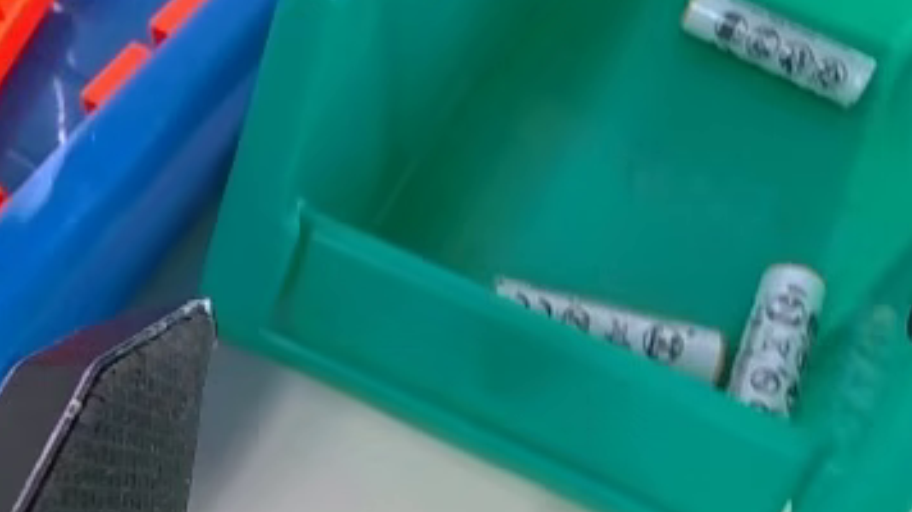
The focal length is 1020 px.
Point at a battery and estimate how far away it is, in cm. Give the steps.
Location: (721, 19)
Opposite edges: (688, 3), (866, 86)
Span in pixels = sqrt((866 - 688)**2 + (86 - 3)**2) = 196 px
Real span ~ 4.8 cm
Depth = focal length * real span / span in pixels = 1020 * 4.8 / 196 = 25.0 cm
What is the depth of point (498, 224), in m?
0.23
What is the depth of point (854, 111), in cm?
25.1
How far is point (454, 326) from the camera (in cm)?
17.5
